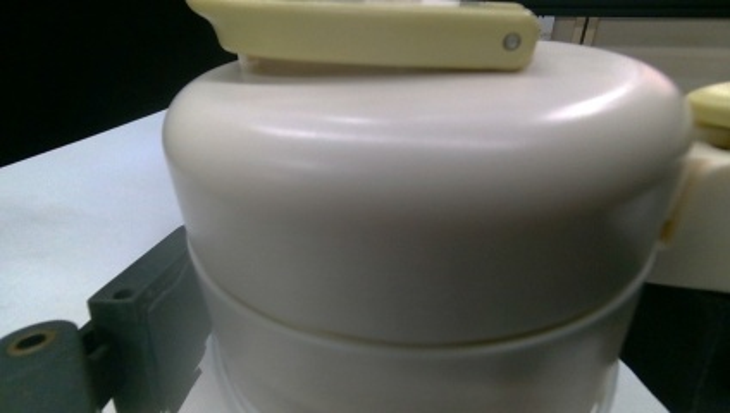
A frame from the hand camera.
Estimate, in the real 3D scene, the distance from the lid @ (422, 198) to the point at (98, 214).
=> Around 33.8 cm
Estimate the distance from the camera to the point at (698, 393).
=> Around 6.4 cm
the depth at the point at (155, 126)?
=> Around 46.2 cm
